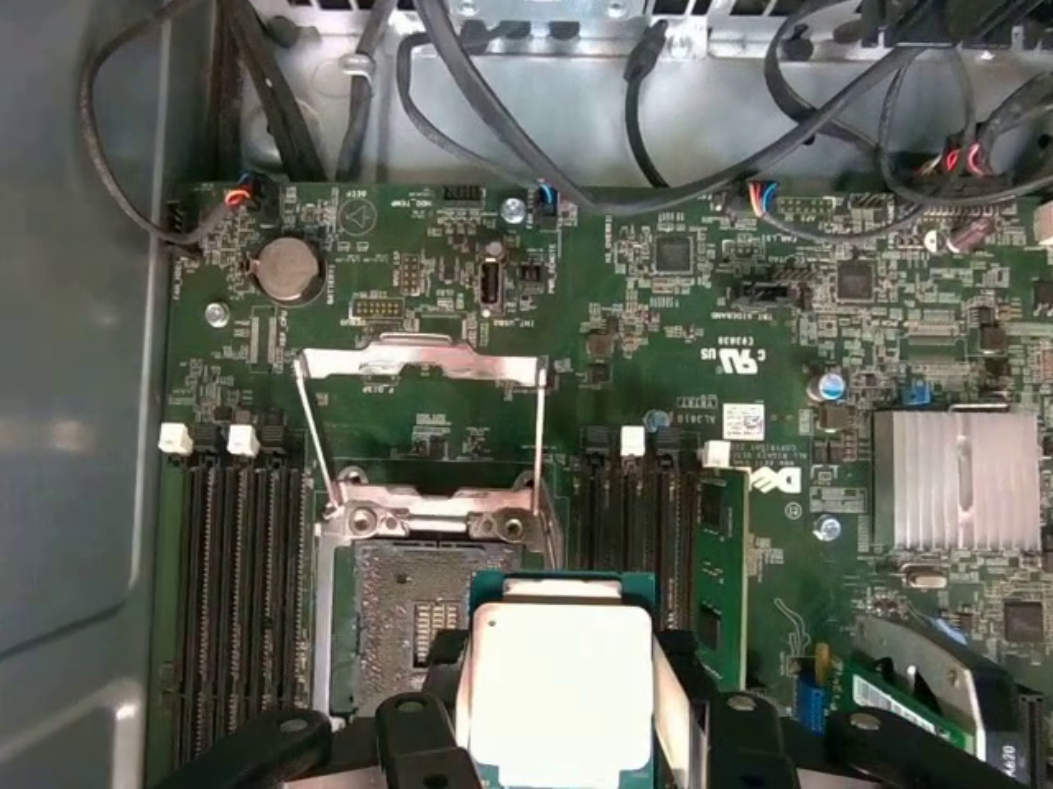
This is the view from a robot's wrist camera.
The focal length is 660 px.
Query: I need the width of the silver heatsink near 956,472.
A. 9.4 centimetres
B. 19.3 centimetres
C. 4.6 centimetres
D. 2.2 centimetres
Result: C. 4.6 centimetres
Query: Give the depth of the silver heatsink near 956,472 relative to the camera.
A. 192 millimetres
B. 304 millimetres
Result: A. 192 millimetres
